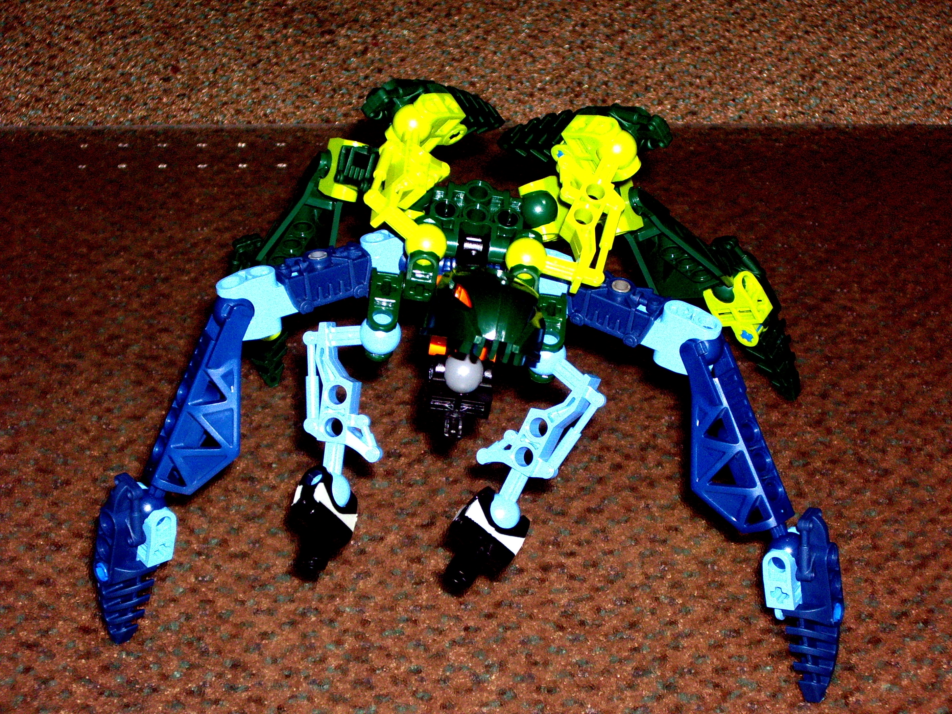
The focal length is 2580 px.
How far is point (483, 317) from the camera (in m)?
0.625
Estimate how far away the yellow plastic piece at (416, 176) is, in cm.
65.9
